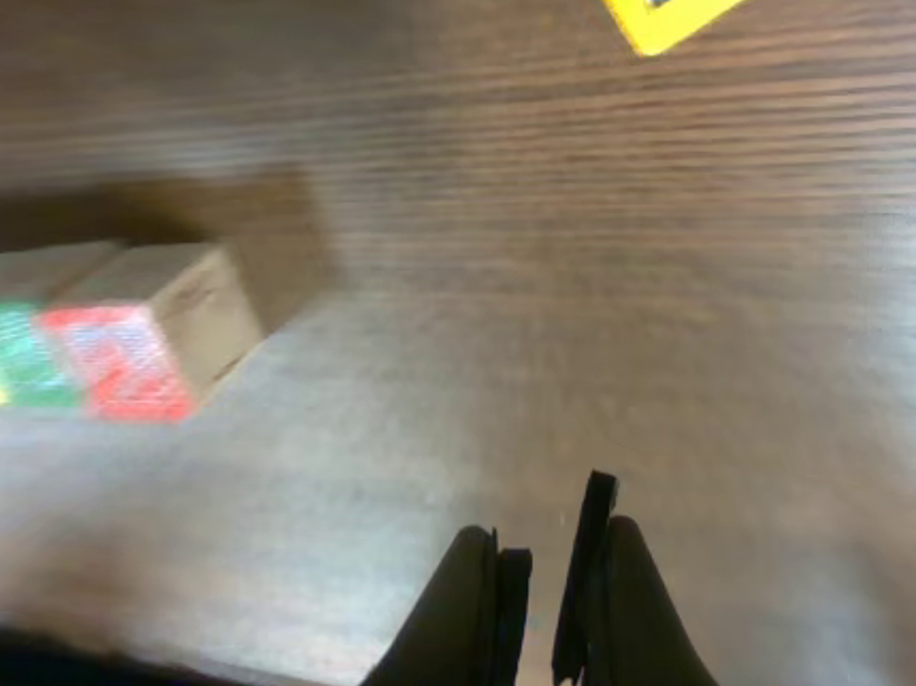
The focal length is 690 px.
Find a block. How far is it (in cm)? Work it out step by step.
Location: (154, 327)
Endpoints: (83, 378), (240, 284)
Size in pixels = √((240 − 83)² + (378 − 284)²) = 183 px
True size ≈ 4.1 cm
Depth = focal length × true size ÷ size in pixels = 690 × 4.1 ÷ 183 = 15.5 cm
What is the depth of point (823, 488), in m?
0.157
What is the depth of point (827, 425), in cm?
14.7
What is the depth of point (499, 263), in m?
0.148
